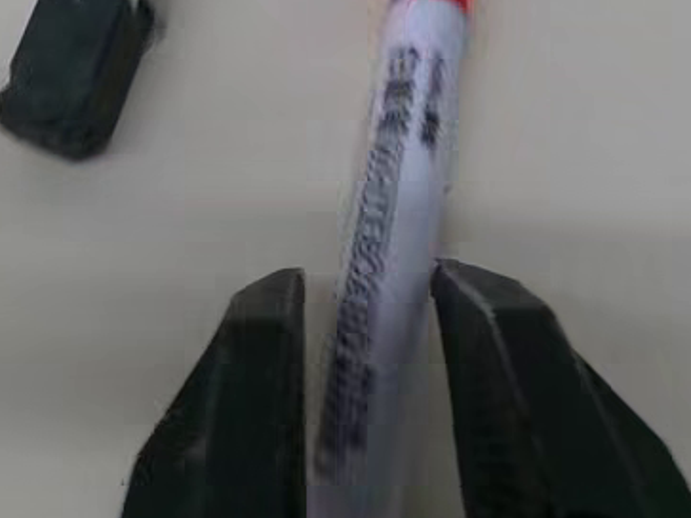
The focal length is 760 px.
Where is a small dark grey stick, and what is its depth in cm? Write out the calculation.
Location: (77, 46)
Edges: (29, 20), (140, 60)
Size in pixels = √((140 - 29)² + (60 - 20)²) = 118 px
Real size ≈ 1.9 cm
Distance = focal length · real size / size in pixels = 760 · 1.9 / 118 = 12.2 cm
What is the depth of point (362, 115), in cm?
13.4
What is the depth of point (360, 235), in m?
0.11
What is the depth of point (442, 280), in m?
0.09
